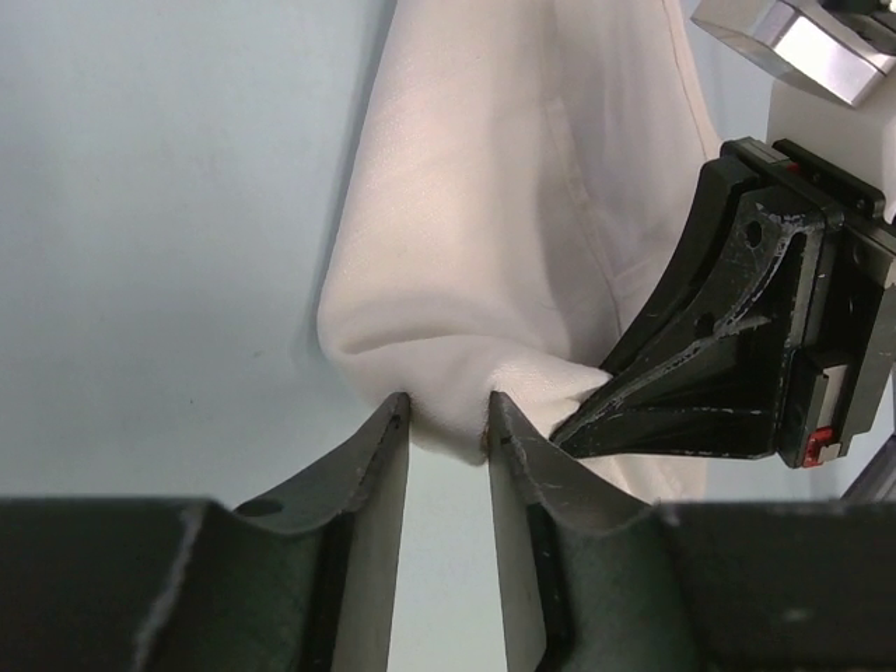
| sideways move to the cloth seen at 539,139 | Right 3.8 cm |
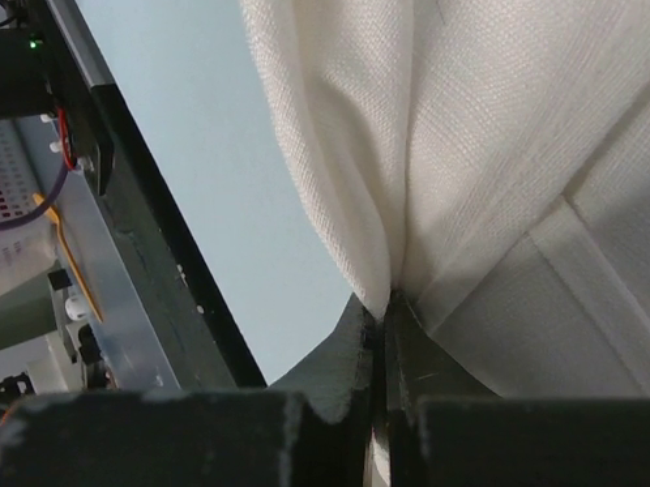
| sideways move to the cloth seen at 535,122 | Right 2.9 cm |
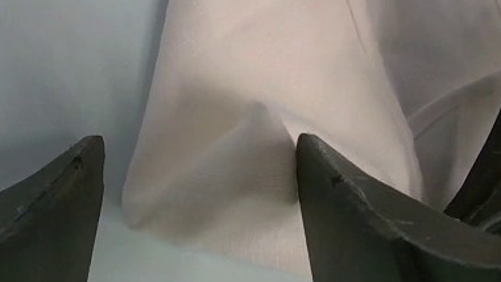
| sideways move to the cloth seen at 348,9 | Right 6.4 cm |
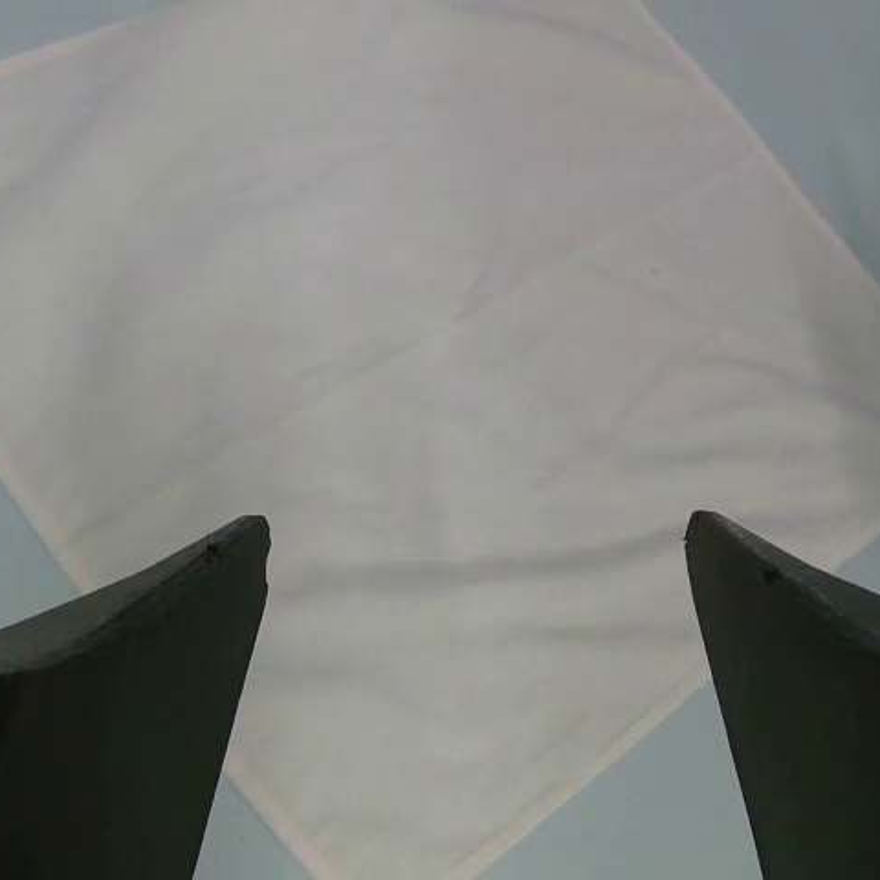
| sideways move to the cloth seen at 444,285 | Left 2.0 cm |
